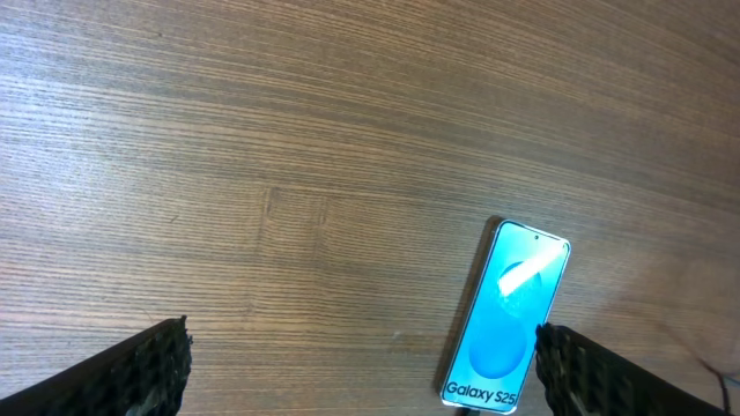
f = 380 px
the phone at pixel 523,269 left-right relation to gripper: right
range to the phone at pixel 523,269 (mm): 287
